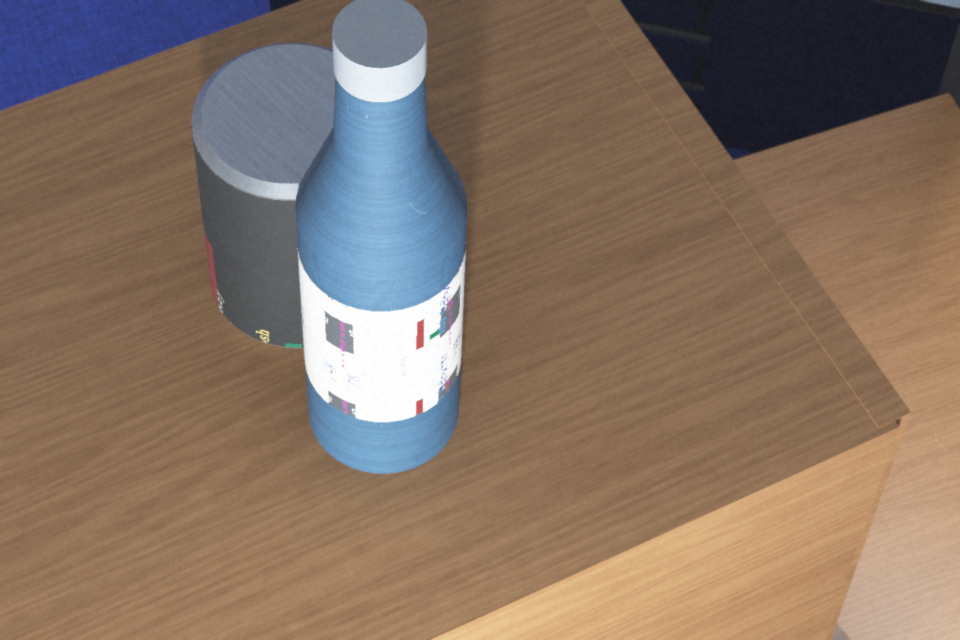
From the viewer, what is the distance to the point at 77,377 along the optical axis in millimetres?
946

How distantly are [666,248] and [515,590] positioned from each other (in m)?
0.172

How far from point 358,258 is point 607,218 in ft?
0.698

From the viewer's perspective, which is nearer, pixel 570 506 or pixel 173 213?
pixel 570 506

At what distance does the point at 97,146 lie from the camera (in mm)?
1009

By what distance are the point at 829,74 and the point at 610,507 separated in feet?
4.494

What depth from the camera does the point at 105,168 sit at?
1003 mm

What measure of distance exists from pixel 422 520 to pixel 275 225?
0.425ft

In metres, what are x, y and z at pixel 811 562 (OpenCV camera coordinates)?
(0.143, 0.104, 1.017)

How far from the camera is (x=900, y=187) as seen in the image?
1.711 metres

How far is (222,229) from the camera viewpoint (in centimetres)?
90.0

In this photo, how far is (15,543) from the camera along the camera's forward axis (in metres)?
0.904

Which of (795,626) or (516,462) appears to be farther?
(795,626)

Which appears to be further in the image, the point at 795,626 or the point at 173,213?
the point at 795,626

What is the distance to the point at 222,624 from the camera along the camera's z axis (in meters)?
0.888

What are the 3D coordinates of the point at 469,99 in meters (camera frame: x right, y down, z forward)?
(-0.005, -0.096, 1.028)

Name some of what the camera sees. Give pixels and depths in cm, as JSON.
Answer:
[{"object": "bottle", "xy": [381, 253], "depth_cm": 80.5}]

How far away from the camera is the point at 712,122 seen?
2540 millimetres
